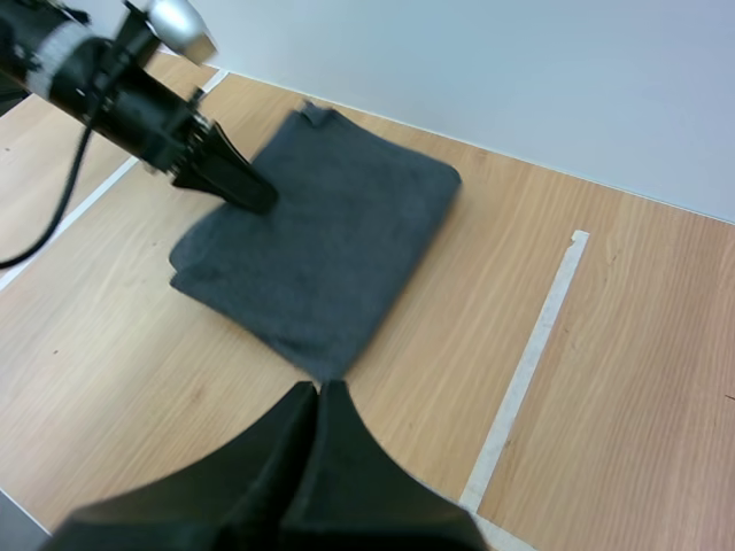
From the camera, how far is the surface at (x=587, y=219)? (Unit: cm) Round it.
38 cm

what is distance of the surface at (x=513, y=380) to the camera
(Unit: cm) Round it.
32 cm

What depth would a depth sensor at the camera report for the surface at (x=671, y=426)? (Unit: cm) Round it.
29 cm

